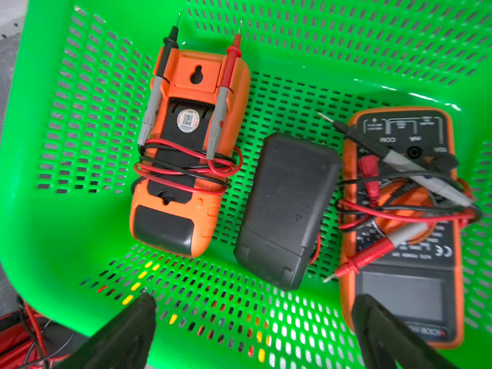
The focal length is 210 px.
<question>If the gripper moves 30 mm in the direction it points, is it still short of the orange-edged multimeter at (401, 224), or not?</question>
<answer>Yep.</answer>
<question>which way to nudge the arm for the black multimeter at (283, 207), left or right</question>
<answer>Right.</answer>
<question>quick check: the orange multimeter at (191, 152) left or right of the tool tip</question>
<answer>Left.</answer>
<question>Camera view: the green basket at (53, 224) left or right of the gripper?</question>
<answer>Left.</answer>
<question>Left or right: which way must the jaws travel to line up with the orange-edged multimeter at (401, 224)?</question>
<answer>Right.</answer>
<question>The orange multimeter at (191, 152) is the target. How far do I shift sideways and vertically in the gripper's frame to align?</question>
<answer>Left: 55 mm, up: 35 mm.</answer>
